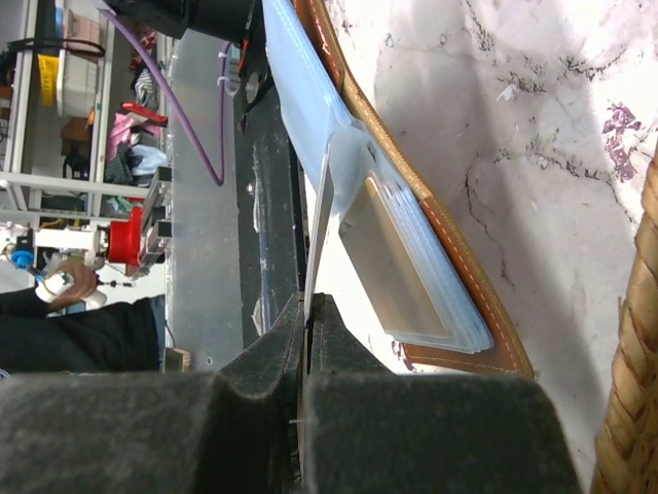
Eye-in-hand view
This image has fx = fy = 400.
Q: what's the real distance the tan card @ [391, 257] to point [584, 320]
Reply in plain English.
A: I get 69 mm.
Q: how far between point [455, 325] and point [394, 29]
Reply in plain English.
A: That's roughly 189 mm.
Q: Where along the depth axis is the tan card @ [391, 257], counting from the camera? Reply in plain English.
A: 130 mm, roughly.
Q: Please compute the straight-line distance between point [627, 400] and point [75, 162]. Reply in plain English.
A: That's roughly 2437 mm.
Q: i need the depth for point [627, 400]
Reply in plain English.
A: Roughly 73 mm from the viewpoint.
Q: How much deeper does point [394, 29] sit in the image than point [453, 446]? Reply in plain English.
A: Around 198 mm, I think.
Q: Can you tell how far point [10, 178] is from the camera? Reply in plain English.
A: Approximately 1700 mm.
